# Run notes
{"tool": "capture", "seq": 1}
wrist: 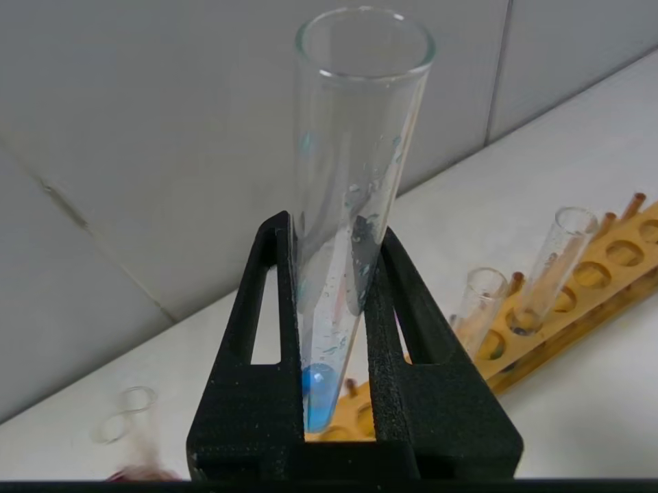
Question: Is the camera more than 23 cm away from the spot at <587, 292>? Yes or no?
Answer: Yes.

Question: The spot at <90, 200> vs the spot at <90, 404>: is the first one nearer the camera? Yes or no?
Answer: Yes.

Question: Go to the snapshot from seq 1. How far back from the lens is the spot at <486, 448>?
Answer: About 6.7 cm.

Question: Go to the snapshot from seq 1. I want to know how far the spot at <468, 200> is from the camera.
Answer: About 47.8 cm.

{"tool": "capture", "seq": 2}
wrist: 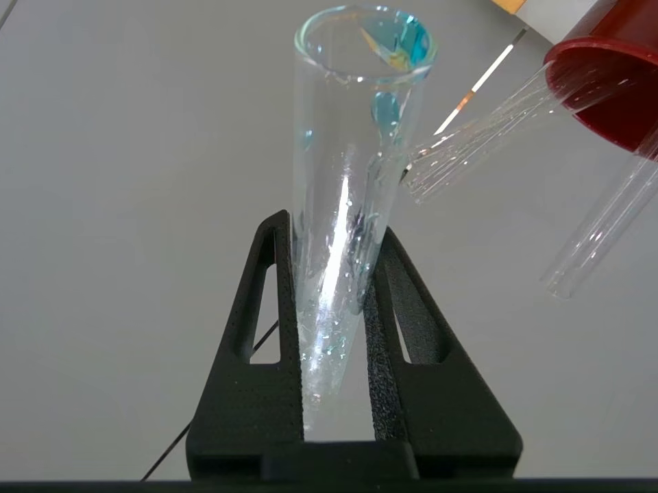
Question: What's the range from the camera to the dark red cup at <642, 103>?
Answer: About 22.7 cm.

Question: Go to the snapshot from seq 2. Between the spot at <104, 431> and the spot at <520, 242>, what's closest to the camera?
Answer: The spot at <520, 242>.

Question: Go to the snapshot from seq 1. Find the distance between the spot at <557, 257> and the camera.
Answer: About 26.5 cm.

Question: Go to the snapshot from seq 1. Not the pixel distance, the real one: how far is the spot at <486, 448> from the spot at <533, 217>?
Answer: About 43.0 cm.

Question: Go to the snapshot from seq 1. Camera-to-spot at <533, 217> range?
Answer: About 45.5 cm.

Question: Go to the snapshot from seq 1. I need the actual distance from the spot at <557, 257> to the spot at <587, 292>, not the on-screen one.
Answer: About 6.8 cm.

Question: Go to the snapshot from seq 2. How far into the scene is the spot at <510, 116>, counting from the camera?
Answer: About 39.1 cm.

